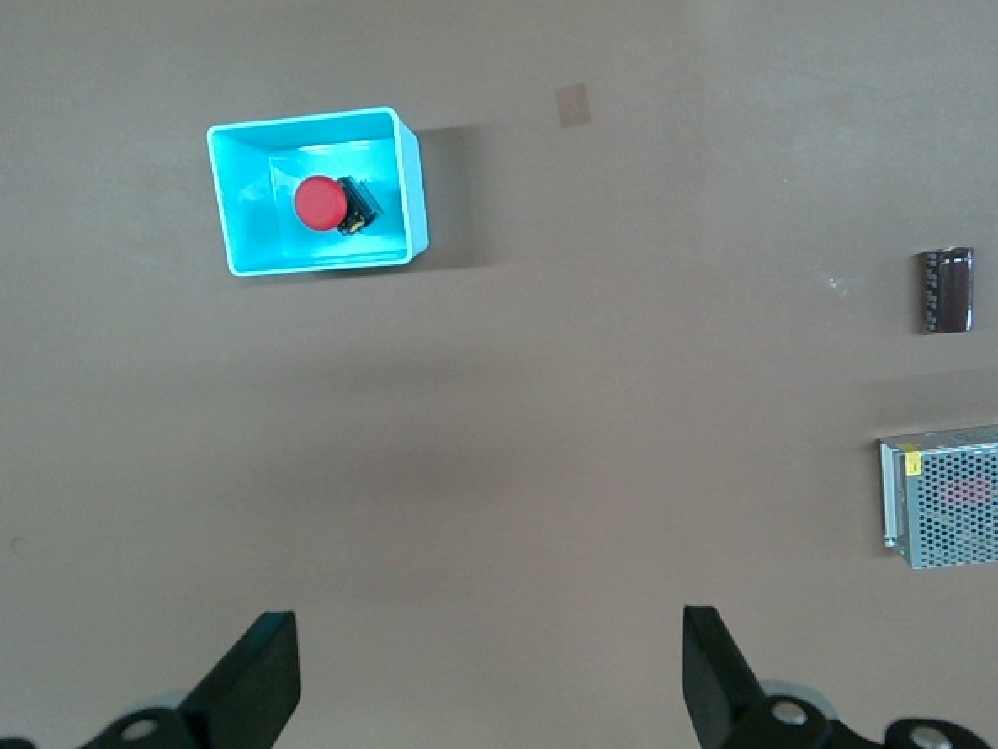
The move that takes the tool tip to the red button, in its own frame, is 14.2 cm to the left, 16.2 cm up and 30.7 cm forward.
